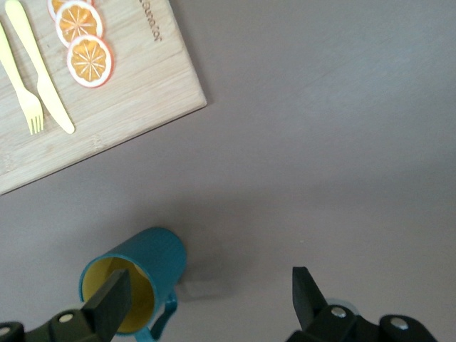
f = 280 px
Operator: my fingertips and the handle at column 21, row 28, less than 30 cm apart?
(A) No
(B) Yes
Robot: A
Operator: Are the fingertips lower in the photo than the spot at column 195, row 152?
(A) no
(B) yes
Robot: B
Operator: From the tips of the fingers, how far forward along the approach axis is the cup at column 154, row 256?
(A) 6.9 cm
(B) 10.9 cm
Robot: B
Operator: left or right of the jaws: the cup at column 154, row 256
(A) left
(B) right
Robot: A
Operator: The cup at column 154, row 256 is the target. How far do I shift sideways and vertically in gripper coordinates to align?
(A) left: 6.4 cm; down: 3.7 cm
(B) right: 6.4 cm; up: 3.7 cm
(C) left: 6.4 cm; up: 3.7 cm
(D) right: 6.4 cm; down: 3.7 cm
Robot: A
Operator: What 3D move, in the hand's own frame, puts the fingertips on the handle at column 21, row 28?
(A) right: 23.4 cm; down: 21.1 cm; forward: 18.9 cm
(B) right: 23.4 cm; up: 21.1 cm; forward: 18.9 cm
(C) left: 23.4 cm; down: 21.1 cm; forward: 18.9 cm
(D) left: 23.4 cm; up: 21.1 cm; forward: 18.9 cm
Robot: D
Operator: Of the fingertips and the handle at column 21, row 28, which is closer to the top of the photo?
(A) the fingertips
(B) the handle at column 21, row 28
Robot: B
